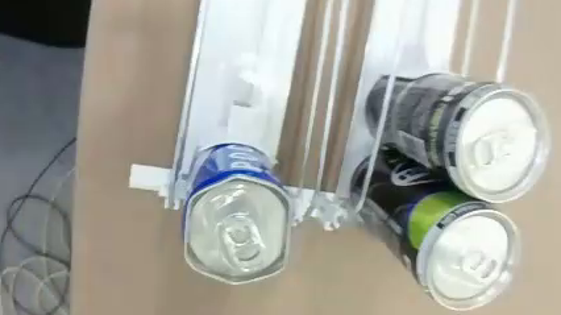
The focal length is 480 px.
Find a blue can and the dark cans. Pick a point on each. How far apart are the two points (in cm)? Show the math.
Blue can: at (236, 224), depth ≈ 20.9 cm
Dark cans: at (462, 252), depth ≈ 21.2 cm
Gap across the image ≈ 11.2 cm
Depth gap = 21.2 - 20.9 = 0.3 cm
Straight-line distance = √(gap across the image² + depth gap²) = √(11.2² + 0.3²) = 11.2 cm
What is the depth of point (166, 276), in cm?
37.8
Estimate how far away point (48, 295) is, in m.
1.394
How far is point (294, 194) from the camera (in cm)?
35.3
